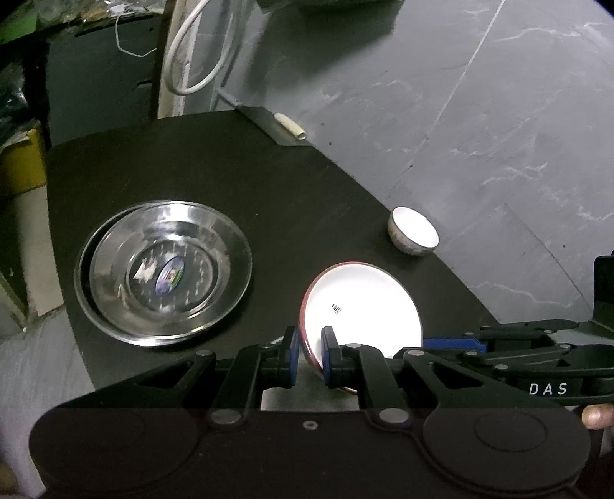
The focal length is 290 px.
distance camera to the surface at (270, 329) ... 10.7 in
which farther the surface at (256, 264) vs the surface at (499, 297) ... the surface at (499, 297)
the surface at (529, 367) depth value ... 4.0 in
depth of the surface at (449, 481) ... 1.4 in
